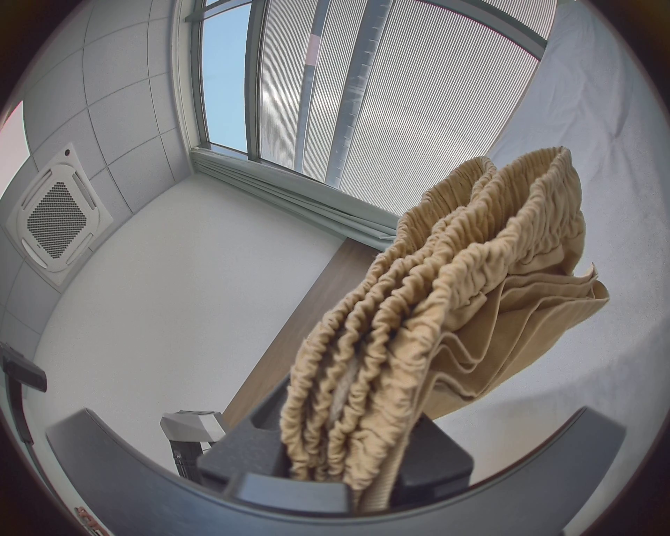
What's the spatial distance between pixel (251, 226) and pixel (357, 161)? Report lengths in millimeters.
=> 943 mm
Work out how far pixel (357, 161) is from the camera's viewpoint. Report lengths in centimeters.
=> 107.1 cm
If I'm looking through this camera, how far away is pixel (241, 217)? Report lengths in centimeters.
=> 140.7 cm
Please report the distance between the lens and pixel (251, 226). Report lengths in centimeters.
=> 136.9 cm
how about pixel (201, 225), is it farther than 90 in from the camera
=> no
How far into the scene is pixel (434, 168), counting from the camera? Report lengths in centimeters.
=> 87.0 cm
